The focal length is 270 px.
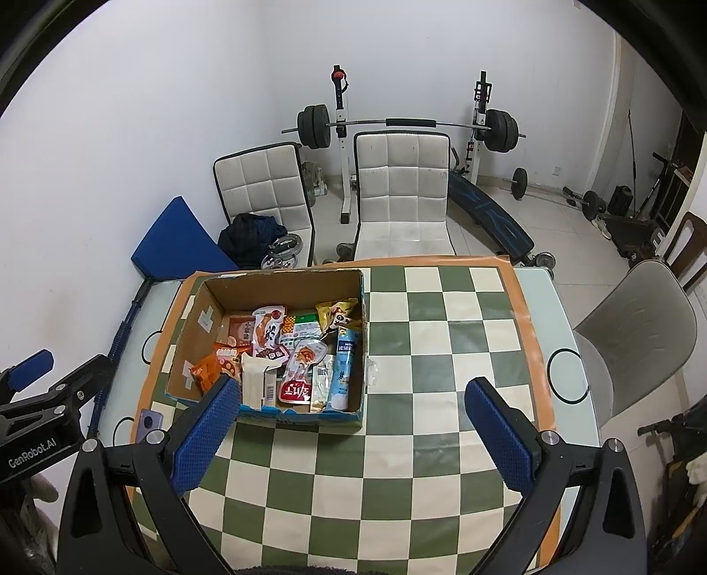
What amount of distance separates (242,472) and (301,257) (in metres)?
0.86

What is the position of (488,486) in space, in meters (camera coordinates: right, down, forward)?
(0.225, 0.304, 0.327)

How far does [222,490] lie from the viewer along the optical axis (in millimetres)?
354

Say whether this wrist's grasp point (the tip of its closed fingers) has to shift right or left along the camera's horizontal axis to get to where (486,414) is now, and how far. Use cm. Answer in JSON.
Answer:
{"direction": "right", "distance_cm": 5.0}

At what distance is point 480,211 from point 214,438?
1.89 metres

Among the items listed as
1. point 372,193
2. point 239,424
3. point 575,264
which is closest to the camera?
point 239,424

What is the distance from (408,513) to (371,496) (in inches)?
2.58

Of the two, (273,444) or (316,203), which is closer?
(273,444)

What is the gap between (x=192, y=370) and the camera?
1.441 feet

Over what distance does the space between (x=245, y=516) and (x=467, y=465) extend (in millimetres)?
380

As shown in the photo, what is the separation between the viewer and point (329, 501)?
34.6 cm

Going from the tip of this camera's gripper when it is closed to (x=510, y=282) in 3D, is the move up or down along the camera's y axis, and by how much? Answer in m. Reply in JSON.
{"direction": "up", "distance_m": 0.078}

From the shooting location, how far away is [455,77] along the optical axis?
140.0 centimetres

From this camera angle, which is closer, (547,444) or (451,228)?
(547,444)

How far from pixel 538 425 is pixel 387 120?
1.80 metres

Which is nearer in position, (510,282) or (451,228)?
(510,282)

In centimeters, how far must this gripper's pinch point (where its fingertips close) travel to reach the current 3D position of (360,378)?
33.2

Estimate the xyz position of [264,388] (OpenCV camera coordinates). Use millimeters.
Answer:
(-142, 143, 415)

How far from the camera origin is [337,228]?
186.6 cm

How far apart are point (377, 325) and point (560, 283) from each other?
1.62 metres

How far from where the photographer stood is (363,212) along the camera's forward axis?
1164 millimetres

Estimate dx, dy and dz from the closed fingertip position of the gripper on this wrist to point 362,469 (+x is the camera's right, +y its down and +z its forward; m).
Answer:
(0.017, 0.233, 0.245)

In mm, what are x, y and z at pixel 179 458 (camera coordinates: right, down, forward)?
(-53, 48, 61)

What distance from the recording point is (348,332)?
475 mm

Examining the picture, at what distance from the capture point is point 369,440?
1.326ft

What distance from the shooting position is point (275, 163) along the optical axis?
100.5 cm

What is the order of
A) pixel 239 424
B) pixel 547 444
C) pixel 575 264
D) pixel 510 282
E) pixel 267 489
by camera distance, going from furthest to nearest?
pixel 575 264, pixel 510 282, pixel 239 424, pixel 267 489, pixel 547 444
